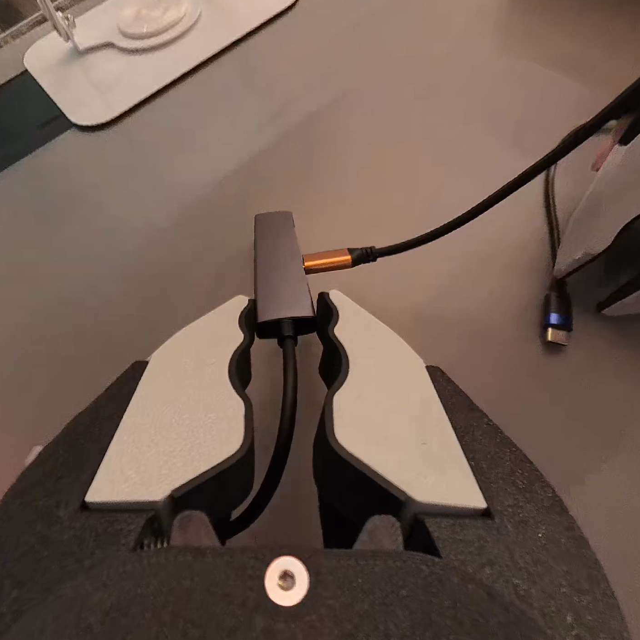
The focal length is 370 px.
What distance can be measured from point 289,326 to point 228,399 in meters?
0.049

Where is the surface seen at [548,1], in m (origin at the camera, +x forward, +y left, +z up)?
(0.278, -0.160, 0.226)

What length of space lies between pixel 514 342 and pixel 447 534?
5.36 inches

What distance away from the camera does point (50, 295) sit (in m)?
0.210

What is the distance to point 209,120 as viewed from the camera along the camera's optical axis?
26.3 centimetres

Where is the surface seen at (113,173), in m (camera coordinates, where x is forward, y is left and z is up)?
(0.249, 0.147, 0.103)

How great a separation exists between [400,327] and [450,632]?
14.4 centimetres

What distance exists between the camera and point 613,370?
0.168 metres

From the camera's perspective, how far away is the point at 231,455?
0.225ft

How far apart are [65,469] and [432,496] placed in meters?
0.066

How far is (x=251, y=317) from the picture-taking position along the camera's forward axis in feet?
0.395

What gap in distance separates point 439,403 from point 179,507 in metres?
0.058

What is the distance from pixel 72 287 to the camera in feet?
0.692

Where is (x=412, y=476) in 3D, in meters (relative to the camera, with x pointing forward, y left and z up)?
(0.069, -0.017, -0.029)

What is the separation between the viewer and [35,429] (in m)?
0.176

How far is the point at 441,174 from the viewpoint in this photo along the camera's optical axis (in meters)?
0.222

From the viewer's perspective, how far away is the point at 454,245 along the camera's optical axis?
20.1 centimetres
